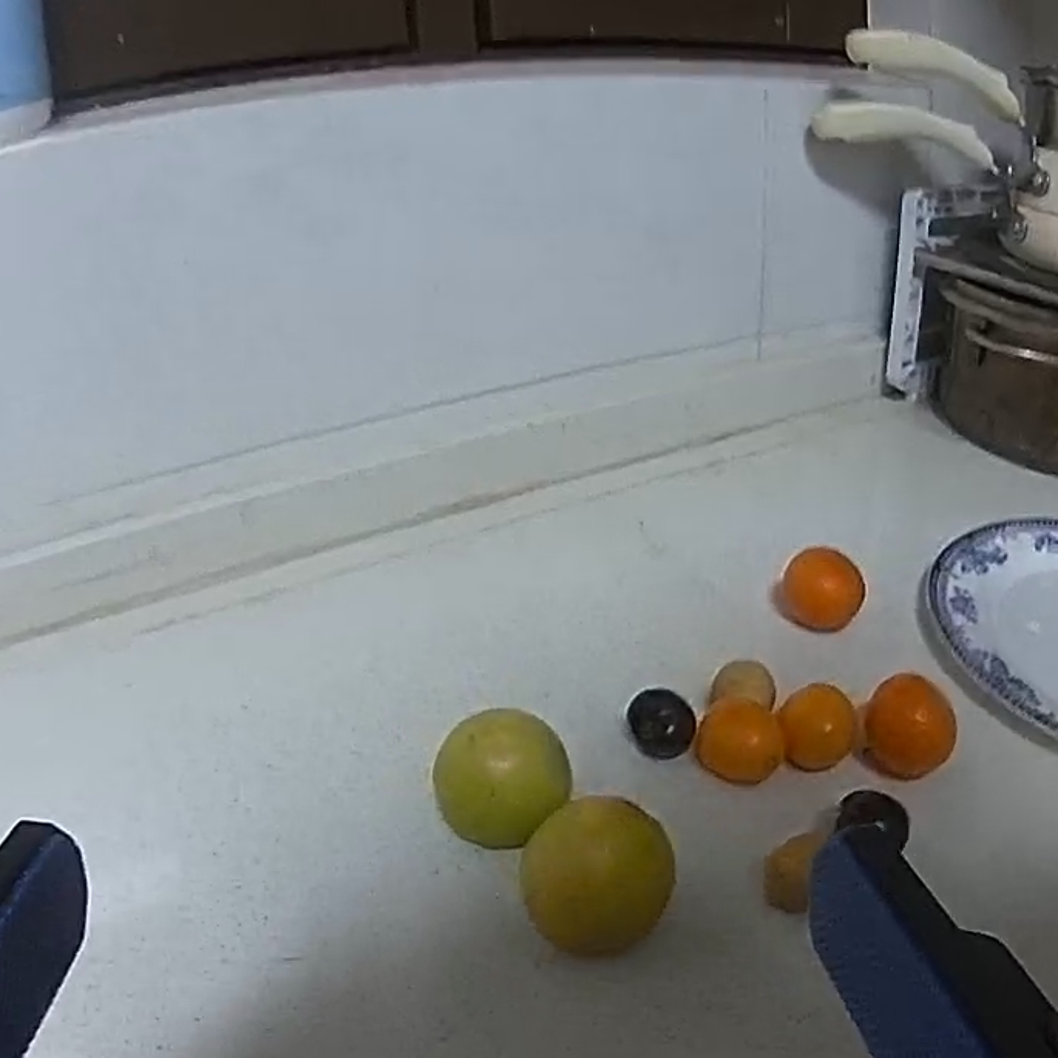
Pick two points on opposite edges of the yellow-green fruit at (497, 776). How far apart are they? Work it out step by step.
True size ≈ 4.8 cm
Opposite edges: (449, 825), (548, 726)
Size in pixels = √((548 - 449)² + (825 - 726)²) = 140 px
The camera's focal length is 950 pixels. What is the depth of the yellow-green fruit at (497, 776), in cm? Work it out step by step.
Distance from the camera = focal length × true size / size in pixels = 950 × 4.8 / 140 = 32.6 cm
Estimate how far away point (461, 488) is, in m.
0.542
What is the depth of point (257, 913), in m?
0.307
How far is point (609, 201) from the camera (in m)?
0.521
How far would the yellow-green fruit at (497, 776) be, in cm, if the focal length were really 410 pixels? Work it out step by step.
Distance from the camera = focal length × true size / size in pixels = 410 × 4.8 / 140 = 14.1 cm
